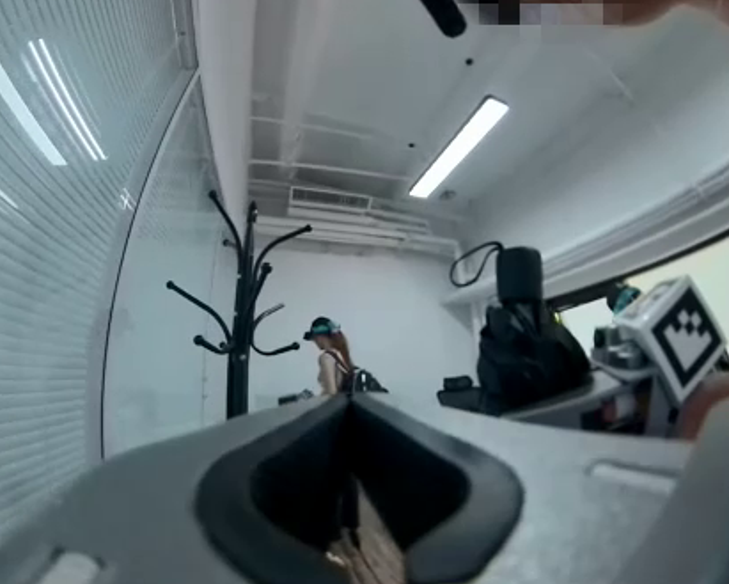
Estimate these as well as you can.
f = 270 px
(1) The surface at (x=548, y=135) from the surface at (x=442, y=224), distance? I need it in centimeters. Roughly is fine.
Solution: That's roughly 181 centimeters.
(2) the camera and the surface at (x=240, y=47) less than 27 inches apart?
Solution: No.
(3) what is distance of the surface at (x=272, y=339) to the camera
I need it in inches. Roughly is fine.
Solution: About 113 inches from the camera.
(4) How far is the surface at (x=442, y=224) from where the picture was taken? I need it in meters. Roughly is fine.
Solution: Close to 3.78 meters.
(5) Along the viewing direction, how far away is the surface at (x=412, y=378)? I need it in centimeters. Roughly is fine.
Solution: Around 342 centimeters.
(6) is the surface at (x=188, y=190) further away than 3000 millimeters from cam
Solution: No.
